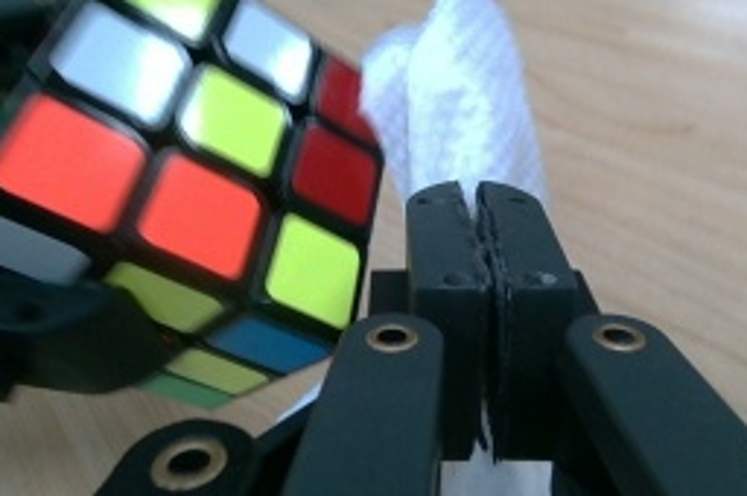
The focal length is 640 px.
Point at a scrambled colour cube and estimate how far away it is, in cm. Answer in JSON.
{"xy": [185, 161], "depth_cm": 11.7}
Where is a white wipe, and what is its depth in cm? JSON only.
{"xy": [459, 97], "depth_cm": 11.6}
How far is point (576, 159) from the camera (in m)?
0.286
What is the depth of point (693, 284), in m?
0.224
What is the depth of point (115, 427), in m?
0.232
